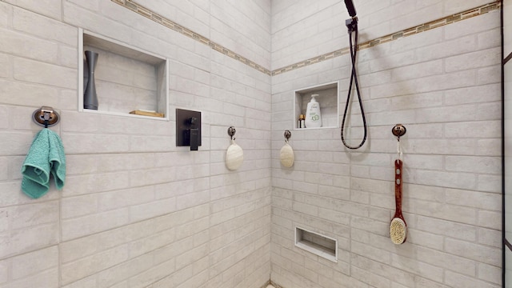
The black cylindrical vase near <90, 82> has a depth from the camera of 0.888 metres.
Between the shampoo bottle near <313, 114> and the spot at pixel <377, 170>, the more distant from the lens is the shampoo bottle near <313, 114>.
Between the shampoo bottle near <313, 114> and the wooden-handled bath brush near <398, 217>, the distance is 0.704 metres.
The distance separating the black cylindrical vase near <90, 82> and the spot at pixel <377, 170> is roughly 1.314 metres.
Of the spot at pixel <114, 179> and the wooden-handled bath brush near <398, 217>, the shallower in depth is the spot at pixel <114, 179>.
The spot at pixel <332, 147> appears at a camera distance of 1.359 metres.
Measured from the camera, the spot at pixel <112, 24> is 0.907 metres away.
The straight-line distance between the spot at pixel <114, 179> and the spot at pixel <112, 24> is 0.592 metres.
